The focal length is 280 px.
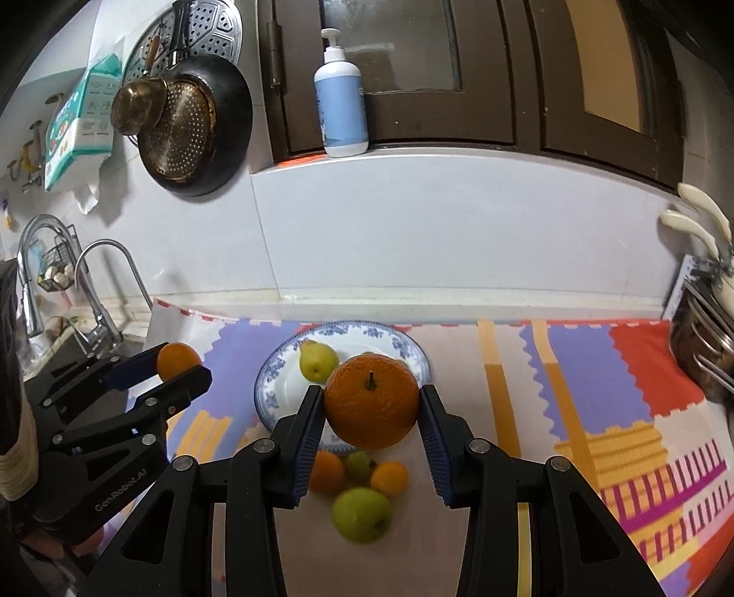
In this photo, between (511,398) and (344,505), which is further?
(511,398)

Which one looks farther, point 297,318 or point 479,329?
point 297,318

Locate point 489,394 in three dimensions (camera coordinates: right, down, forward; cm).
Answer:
(13.9, 9.3, 30.4)

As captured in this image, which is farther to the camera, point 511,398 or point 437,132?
point 437,132

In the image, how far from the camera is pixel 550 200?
0.291 meters

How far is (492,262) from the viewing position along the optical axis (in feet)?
1.178

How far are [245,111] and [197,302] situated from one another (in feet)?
1.174

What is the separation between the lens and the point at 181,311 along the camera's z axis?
434 mm

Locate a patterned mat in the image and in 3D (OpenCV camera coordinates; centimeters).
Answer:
(573, 368), at (27.8, 7.2, 31.2)

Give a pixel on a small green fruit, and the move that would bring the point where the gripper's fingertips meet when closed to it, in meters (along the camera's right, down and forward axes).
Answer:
[360,465], offset (-0.010, 0.098, 0.100)

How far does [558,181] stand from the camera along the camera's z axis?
27.3 centimetres

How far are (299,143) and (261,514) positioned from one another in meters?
0.442

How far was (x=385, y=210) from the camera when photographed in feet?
1.121

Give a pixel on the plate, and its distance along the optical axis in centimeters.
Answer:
(266, 391), 32.6 centimeters

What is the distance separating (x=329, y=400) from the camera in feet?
0.345

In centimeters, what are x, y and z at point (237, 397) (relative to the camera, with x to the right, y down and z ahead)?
(-17.5, 10.8, 33.2)

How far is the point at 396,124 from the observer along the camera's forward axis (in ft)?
1.076

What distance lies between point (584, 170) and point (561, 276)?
0.164m

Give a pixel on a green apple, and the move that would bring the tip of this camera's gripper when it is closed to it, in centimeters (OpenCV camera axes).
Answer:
[363, 514], offset (-0.7, 11.1, 4.4)

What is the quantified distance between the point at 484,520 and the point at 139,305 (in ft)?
2.479

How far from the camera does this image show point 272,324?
44.7 cm

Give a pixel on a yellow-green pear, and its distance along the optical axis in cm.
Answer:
[316, 360], 32.4 cm
